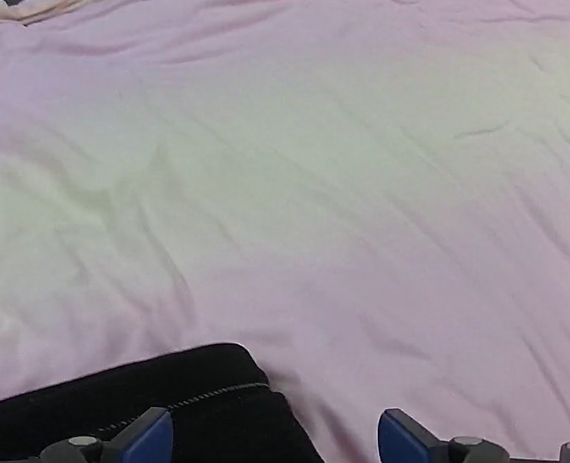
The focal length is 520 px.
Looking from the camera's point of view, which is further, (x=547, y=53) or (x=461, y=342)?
(x=547, y=53)

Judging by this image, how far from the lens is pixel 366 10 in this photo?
0.658 metres

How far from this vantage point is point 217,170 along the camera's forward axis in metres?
0.435

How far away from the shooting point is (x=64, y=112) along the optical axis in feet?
1.667

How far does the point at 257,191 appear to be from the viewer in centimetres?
41.5

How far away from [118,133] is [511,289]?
379 millimetres

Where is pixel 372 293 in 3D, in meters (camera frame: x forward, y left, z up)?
(0.330, -0.057, -0.040)

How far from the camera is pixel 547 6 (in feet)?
2.247

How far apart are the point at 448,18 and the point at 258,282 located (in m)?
0.530

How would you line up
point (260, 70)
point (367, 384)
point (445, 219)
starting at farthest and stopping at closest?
point (260, 70) > point (445, 219) > point (367, 384)

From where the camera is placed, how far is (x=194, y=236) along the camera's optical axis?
37.9 cm

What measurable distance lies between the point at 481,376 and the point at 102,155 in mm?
372

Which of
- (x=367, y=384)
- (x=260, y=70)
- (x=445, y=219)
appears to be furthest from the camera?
(x=260, y=70)

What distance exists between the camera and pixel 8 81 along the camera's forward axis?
56.4cm

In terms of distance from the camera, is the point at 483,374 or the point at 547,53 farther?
the point at 547,53

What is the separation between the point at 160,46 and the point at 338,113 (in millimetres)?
266

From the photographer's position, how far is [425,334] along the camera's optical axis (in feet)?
1.007

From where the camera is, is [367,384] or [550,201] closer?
[367,384]

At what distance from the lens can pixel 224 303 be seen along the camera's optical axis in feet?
1.083

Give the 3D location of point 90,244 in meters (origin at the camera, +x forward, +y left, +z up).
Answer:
(0.370, 0.148, -0.007)

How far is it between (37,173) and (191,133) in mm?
151

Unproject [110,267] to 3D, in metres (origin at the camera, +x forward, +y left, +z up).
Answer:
(0.353, 0.125, -0.024)

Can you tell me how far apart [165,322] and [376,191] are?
0.199 meters
